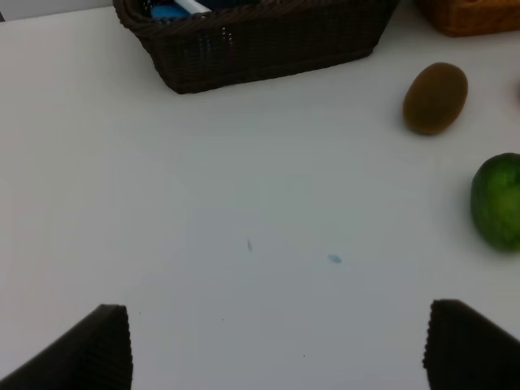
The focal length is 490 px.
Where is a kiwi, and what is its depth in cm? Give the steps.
Location: (436, 97)
Endpoints: (417, 133), (454, 65)
Span in the image = √((454 - 417)² + (133 - 65)²) = 77 px
True span ≈ 7.2 cm
Distance = focal length · true span / span in the image = 490 · 7.2 / 77 = 45.8 cm
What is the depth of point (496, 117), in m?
0.514
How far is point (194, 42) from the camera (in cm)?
45.7
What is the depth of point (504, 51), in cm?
58.2
